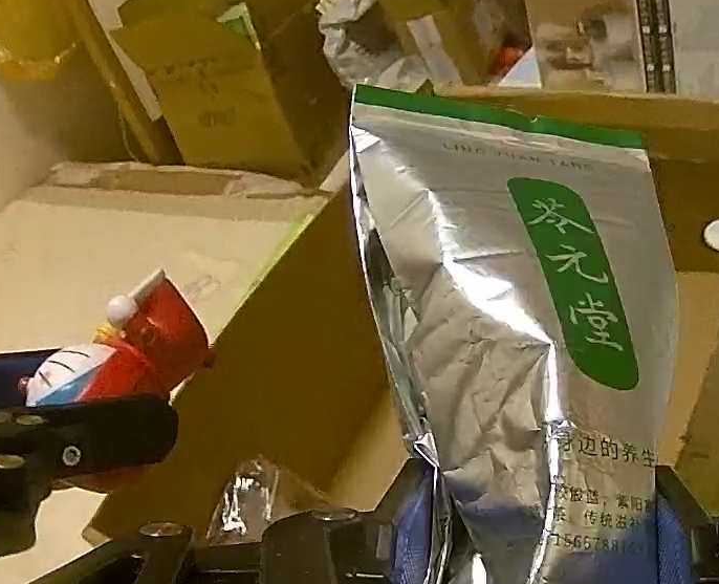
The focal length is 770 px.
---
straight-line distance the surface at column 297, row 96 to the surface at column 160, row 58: 249 millimeters
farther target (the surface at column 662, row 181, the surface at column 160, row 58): the surface at column 160, row 58
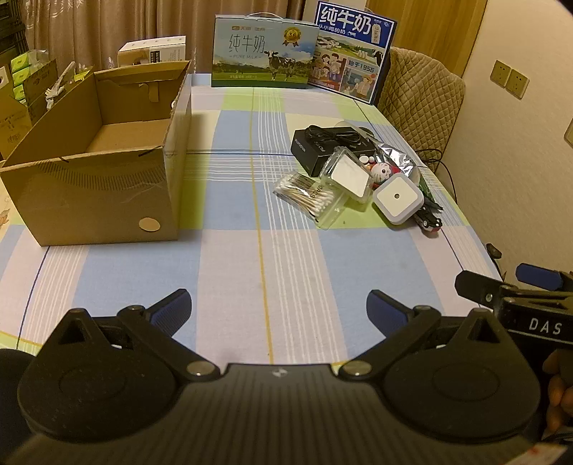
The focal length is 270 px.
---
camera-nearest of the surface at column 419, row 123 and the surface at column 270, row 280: the surface at column 270, row 280
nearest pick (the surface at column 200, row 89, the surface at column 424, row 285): the surface at column 424, row 285
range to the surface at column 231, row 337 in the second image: 238 millimeters
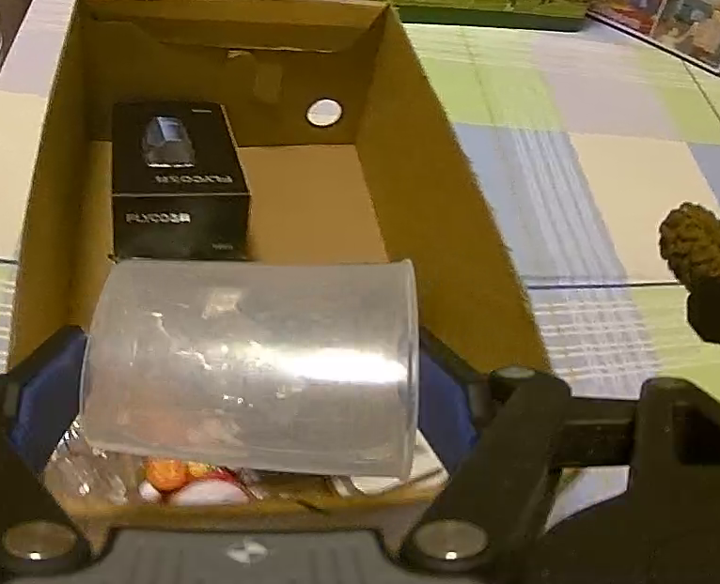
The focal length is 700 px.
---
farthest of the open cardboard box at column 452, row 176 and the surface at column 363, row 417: the open cardboard box at column 452, row 176
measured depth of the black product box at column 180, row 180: 392 millimeters
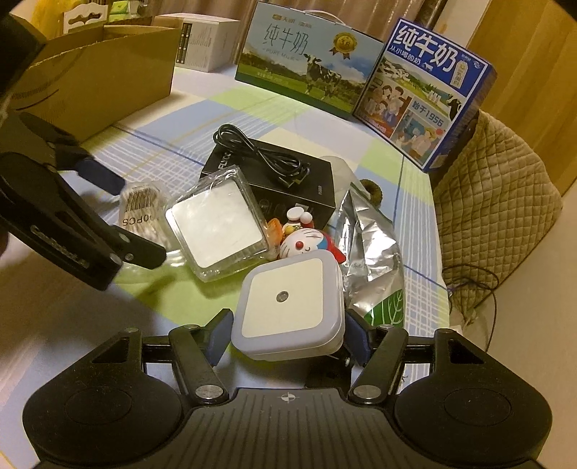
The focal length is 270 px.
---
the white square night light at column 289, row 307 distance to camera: 132 millimeters
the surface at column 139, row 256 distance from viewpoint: 149 millimeters
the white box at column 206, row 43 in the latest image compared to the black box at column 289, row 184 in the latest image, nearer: the black box
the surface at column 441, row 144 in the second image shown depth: 947 millimeters
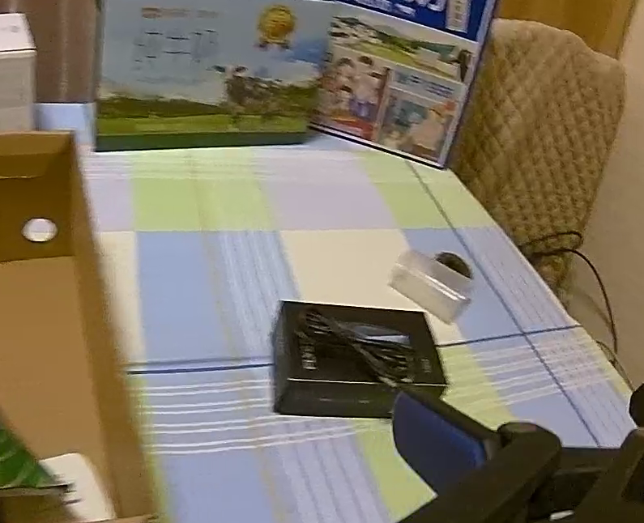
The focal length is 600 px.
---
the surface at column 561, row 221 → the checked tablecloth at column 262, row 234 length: 755 millimeters
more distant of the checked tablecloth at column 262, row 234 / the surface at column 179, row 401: the checked tablecloth at column 262, row 234
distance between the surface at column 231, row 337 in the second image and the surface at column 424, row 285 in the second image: 249 millimeters
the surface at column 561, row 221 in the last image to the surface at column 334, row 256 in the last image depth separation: 522 millimeters
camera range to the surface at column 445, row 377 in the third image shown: 129 millimeters
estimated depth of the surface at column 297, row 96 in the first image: 1253 millimeters
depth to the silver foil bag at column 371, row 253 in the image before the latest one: 231 millimeters
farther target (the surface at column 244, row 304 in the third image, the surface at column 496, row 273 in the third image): the surface at column 496, row 273 in the third image
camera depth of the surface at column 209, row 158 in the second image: 425 millimeters
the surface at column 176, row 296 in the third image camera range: 144 millimeters
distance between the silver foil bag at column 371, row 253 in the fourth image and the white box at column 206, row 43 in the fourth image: 582 millimeters
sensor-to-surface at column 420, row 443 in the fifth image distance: 123 millimeters
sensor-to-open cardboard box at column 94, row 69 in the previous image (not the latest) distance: 201 millimeters
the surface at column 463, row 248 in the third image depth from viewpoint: 362 millimeters
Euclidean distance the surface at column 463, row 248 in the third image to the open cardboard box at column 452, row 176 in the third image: 41 millimeters
